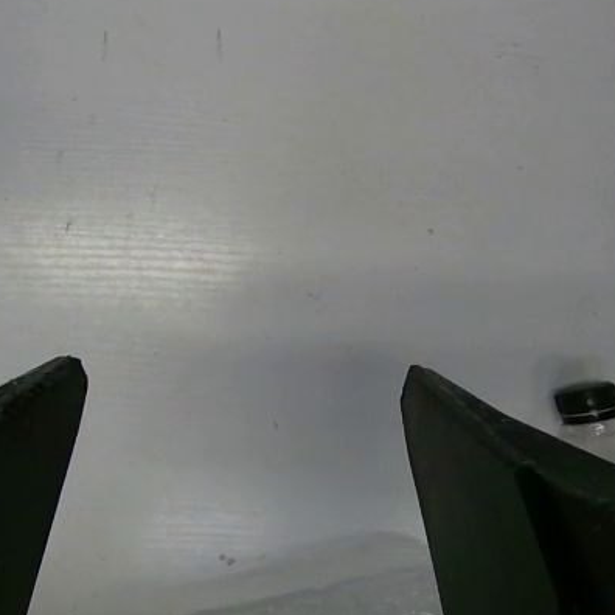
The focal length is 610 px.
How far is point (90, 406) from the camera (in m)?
0.34
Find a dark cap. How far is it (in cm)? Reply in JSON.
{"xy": [592, 401], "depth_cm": 32.8}
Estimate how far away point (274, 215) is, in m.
0.34
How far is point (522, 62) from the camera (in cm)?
34.5
